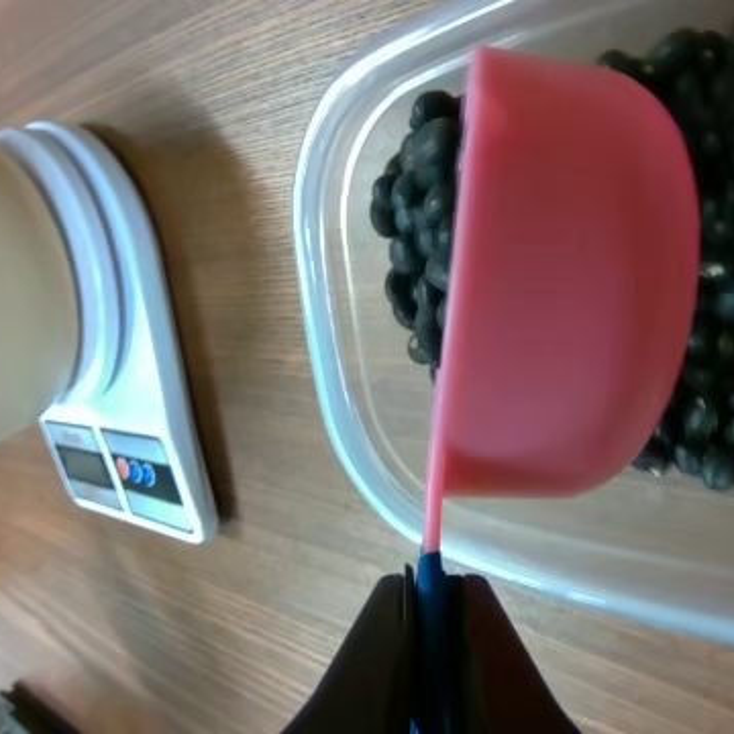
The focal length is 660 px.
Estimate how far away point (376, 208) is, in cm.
15.7
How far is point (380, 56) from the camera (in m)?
0.134
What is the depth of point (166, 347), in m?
0.318
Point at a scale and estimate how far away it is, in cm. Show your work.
Location: (119, 418)
Edge pixels: (54, 123), (140, 527)
Size in the image = √((140 − 54)² + (527 − 123)²) = 413 px
Real size ≈ 21.8 cm
Depth = focal length × real size / size in the image = 660 × 21.8 / 413 = 34.8 cm
